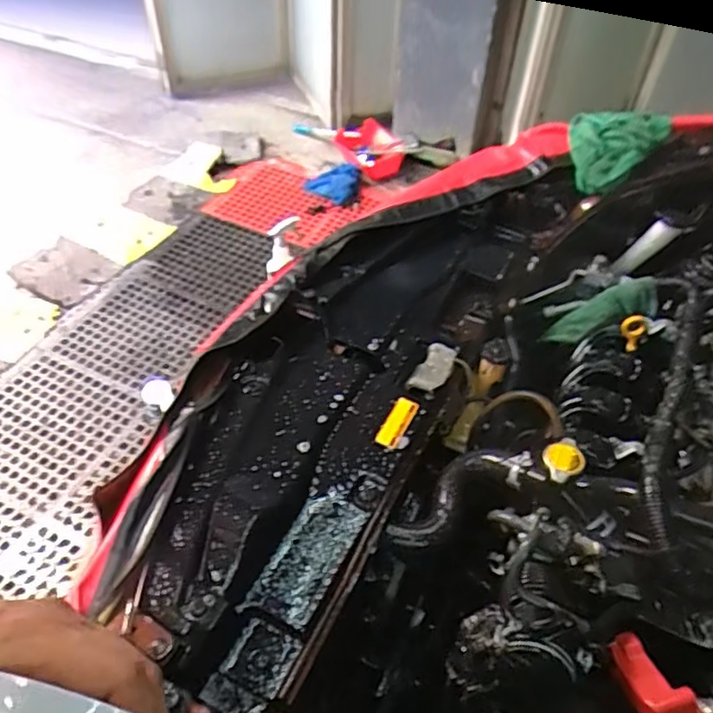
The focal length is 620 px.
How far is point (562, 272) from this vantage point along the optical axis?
1.053 meters

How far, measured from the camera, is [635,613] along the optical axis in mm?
618

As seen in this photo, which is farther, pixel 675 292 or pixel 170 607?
pixel 675 292

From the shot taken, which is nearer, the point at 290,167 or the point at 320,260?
the point at 320,260

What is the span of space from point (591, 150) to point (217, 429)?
74.3 centimetres

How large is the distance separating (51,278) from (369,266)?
1431mm

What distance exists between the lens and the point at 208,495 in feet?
2.149

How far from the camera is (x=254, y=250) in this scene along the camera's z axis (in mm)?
1994

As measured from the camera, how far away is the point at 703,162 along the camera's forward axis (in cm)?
97.5

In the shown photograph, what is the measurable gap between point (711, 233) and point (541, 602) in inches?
31.68

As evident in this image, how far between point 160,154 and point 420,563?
7.471ft

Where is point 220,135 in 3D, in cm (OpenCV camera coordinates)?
(-55.5, -90.0, 252.9)

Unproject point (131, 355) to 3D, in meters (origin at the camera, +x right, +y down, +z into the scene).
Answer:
(-0.640, -0.004, 1.765)

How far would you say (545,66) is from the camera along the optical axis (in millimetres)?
1726

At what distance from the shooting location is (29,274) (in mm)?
1997

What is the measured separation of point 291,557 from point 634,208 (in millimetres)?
783

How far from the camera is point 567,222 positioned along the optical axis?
102.5 cm

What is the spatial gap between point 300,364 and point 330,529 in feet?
0.743

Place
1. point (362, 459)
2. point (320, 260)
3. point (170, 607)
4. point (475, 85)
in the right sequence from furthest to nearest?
point (475, 85) → point (320, 260) → point (362, 459) → point (170, 607)

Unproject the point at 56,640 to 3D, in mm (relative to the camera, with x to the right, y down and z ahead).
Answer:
(-129, 122, 267)

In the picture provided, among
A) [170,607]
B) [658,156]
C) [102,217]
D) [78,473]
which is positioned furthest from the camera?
[102,217]

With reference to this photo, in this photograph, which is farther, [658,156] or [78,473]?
[78,473]

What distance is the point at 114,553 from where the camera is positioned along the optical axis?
0.586 m
